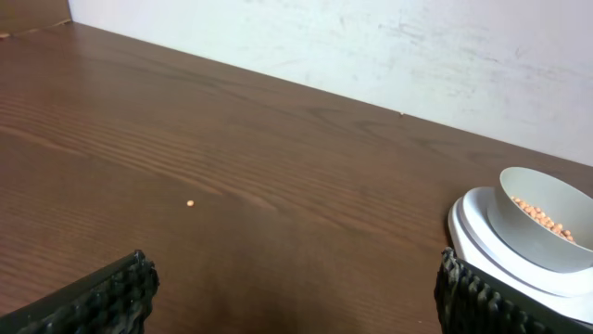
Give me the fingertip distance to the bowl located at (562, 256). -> 291 mm
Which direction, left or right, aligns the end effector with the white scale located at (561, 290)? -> right
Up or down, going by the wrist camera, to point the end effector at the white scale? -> down
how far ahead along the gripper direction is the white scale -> 130 mm
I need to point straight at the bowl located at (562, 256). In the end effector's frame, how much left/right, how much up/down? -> right by 233 mm / down by 114 mm
